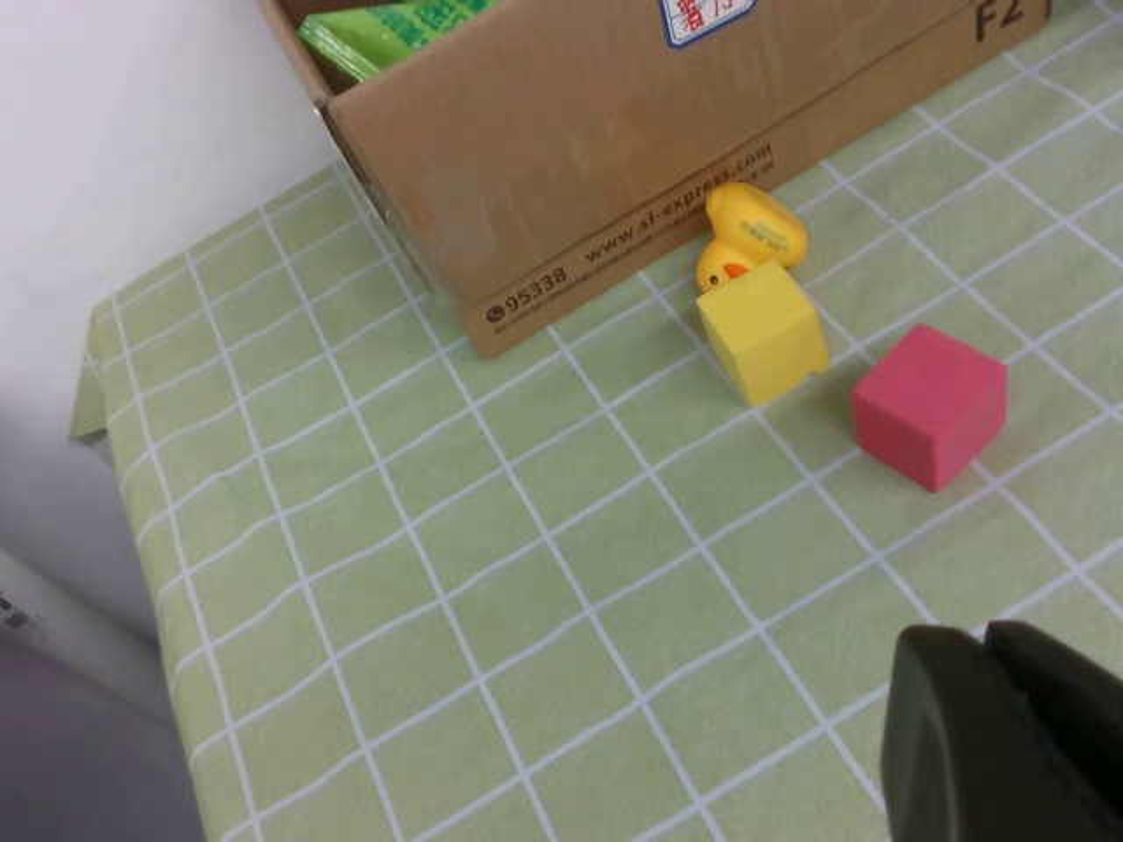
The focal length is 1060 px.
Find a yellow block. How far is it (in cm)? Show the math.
Position in the image: (762, 323)
Endpoints: (738, 278), (792, 386)
Size in the image = √((792 − 738)² + (386 − 278)²) = 121 px
Actual size ≈ 5.0 cm
Depth = focal length × actual size / size in the image = 1060 × 5.0 / 121 = 43.8 cm
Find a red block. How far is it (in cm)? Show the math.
Position in the image: (930, 404)
Endpoints: (880, 456), (981, 355)
Size in the image = √((981 − 880)² + (456 − 355)²) = 143 px
Actual size ≈ 5.2 cm
Depth = focal length × actual size / size in the image = 1060 × 5.2 / 143 = 38.5 cm
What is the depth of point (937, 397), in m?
0.375
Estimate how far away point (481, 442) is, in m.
0.474
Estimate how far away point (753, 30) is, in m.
0.426
